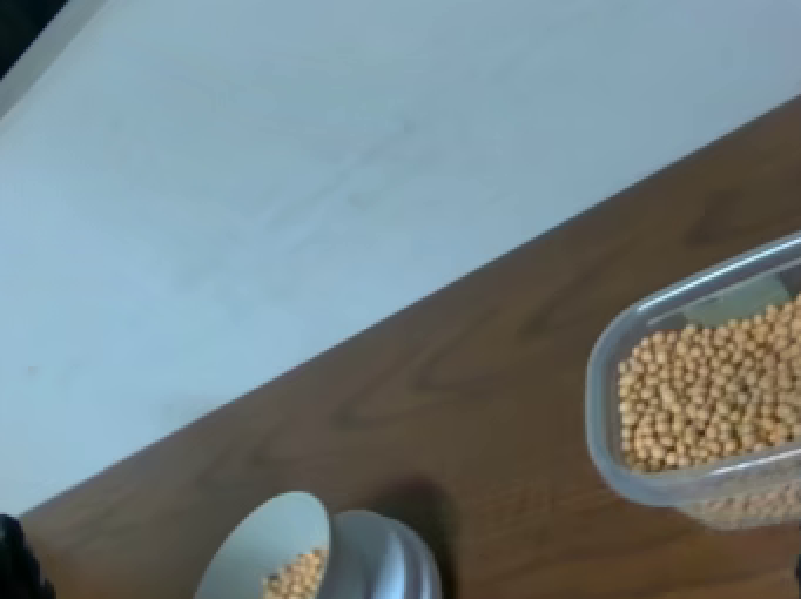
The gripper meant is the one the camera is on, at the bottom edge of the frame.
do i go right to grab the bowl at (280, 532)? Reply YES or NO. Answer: NO.
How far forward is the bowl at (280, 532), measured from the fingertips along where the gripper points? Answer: 31.4 cm.
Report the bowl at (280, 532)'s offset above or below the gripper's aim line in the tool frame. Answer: 27.3 cm down.
